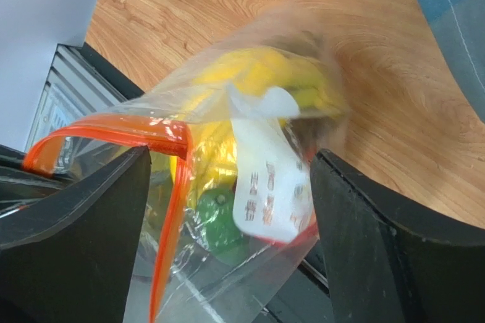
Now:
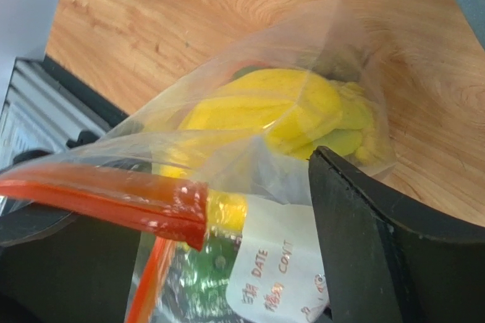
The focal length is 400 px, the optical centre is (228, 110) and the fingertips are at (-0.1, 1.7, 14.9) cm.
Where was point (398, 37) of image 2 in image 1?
[392, 53]
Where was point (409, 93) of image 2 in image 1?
[398, 101]
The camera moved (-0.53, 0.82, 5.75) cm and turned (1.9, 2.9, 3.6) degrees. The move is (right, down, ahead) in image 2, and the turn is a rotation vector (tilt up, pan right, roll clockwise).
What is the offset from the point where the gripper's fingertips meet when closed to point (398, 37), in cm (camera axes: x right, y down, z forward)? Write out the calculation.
Same point in image 1: (392, 53)
Lens distortion: small
Without the rotation = (392, 53) rotated by (-1.9, -2.9, -3.6) degrees = (365, 58)
Disparity in x = 365 - 398 = -33 px
Pixels from centre = 365 - 228 = 137 px
Depth = (focal length * move right - pixels from centre * move ahead) / disparity = (400 * (-0.53) - 137 * 5.75) / (-33) = (-212 - 787.75) / (-33) = -999.75 / (-33) = 30.3 cm
Right of the camera = (x - centre x) * depth / focal length = (398 - 228) * 30.3 / 400 = 12.9 cm
Down from the camera = (y - centre y) * depth / focal length = (37 - 110) * 30.3 / 400 = -5.5 cm
Offset = (right, down, depth) - fingertips = (12.9, -5.5, 30.3) - (-0.1, 1.7, 14.9) = (13.0, -7.2, 15.4) cm
Is that point where the fingertips would close? no
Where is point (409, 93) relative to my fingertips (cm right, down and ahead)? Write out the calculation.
Same point in image 1: (398, 101)
Lens distortion: small
Without the rotation = (398, 101) rotated by (-1.9, -2.9, -3.6) degrees = (374, 104)
Disparity in x = 374 - 409 = -35 px
Pixels from centre = 374 - 228 = 146 px
Depth = (focal length * move right - pixels from centre * move ahead) / disparity = (400 * (-0.53) - 146 * 5.75) / (-35) = (-212 - 839.5) / (-35) = -1051.5 / (-35) = 30.0 cm
Right of the camera = (x - centre x) * depth / focal length = (409 - 228) * 30.0 / 400 = 13.6 cm
Down from the camera = (y - centre y) * depth / focal length = (93 - 110) * 30.0 / 400 = -1.3 cm
Offset = (right, down, depth) - fingertips = (13.6, -1.3, 30.0) - (-0.1, 1.7, 14.9) = (13.7, -3.0, 15.1) cm
Is that point where the fingertips would close? no
